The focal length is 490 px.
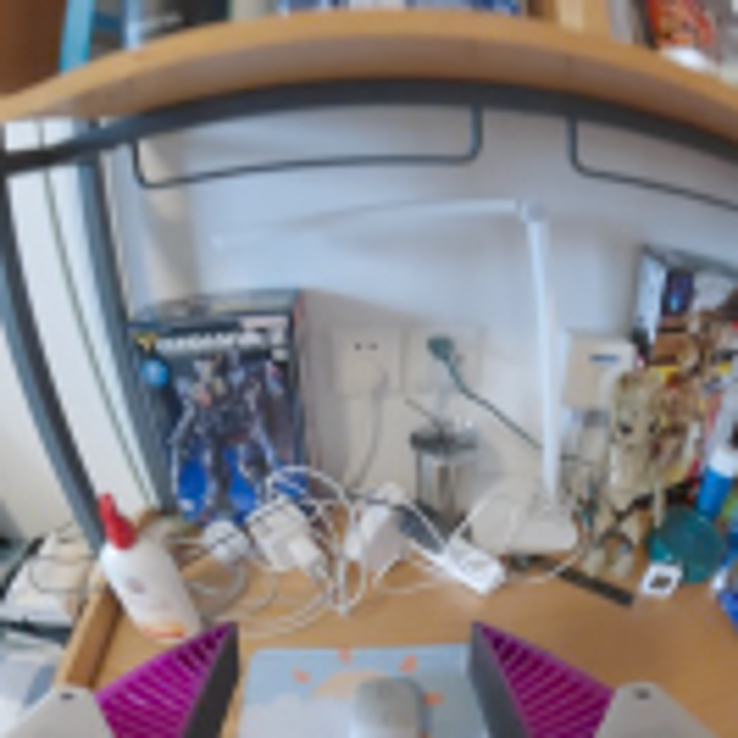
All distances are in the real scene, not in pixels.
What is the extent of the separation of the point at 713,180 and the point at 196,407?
0.724m

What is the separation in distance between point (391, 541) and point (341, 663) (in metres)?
0.151

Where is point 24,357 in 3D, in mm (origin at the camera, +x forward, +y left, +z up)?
(351, 301, 22)

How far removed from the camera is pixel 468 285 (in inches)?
22.13

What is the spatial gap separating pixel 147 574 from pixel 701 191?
78.5 centimetres

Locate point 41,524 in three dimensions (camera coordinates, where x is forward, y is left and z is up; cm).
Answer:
(75.0, 63.7, -27.9)

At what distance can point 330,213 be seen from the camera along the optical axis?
0.477 metres

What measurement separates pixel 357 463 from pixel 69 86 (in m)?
0.567

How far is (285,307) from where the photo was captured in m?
0.501

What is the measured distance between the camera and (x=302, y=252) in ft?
1.804

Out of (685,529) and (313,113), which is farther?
(685,529)

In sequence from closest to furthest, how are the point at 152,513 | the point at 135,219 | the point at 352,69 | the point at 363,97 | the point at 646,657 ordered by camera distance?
the point at 352,69 < the point at 363,97 < the point at 646,657 < the point at 135,219 < the point at 152,513

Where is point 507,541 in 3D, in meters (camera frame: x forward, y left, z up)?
(0.563, -0.176, -0.209)

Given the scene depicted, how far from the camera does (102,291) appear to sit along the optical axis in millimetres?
511

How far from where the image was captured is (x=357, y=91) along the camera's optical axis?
1.146 ft

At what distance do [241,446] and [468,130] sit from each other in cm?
45.3

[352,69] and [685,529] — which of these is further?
[685,529]

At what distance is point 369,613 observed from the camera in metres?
0.494

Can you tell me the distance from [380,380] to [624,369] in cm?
30.4

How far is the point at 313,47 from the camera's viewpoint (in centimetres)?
23.4

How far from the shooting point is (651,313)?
1.645ft

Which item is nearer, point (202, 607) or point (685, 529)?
point (202, 607)

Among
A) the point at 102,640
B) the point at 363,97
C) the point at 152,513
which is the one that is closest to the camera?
the point at 363,97
